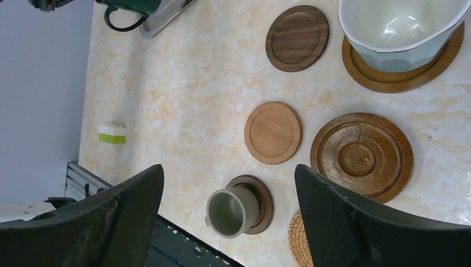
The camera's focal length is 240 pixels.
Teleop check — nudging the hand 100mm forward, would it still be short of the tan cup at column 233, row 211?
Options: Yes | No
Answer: No
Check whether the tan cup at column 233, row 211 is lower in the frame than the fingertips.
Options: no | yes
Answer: yes
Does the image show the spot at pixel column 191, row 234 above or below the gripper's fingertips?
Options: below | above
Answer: below
